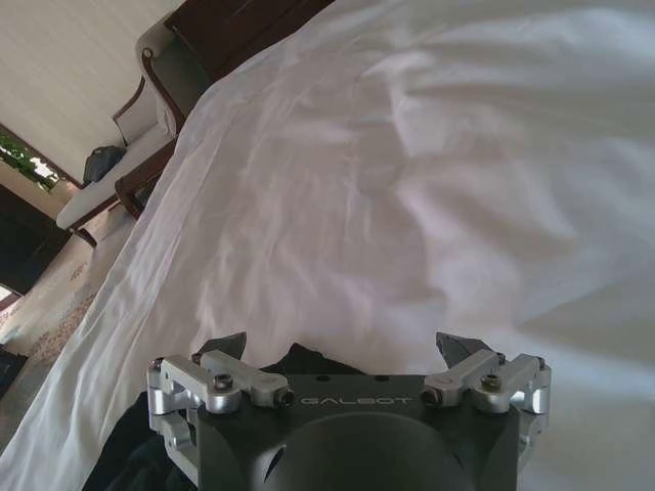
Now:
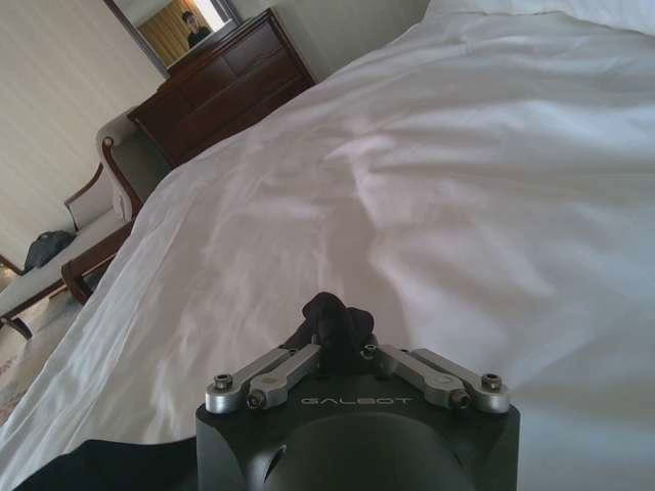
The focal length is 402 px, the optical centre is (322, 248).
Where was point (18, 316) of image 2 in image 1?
[83, 227]
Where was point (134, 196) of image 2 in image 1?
[177, 111]
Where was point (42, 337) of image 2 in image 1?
[105, 246]
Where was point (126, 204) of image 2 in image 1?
[170, 119]
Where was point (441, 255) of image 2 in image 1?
[468, 189]
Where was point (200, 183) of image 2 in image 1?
[237, 101]
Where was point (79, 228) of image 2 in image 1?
[128, 143]
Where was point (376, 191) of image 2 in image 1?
[410, 116]
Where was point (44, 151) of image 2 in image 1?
[88, 64]
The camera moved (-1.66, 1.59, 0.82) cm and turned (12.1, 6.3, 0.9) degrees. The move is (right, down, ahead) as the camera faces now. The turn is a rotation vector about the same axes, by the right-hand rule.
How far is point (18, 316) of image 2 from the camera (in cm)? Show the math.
In image 1: (83, 227)
Lens distortion: small
Corrected for the turn = (83, 227) rotated by (-12.1, -6.3, -0.9) degrees = (15, 319)
Disparity in x = 15 − 18 = -3 px, too small to triangulate
Depth by eye ≈ 330.3 cm
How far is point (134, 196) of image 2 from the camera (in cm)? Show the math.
In image 1: (177, 111)
Lens distortion: small
Corrected for the turn = (177, 111) rotated by (-12.1, -6.3, -0.9) degrees = (132, 199)
Disparity in y = 199 − 196 = 3 px, too small to triangulate
Depth by eye ≈ 266.5 cm
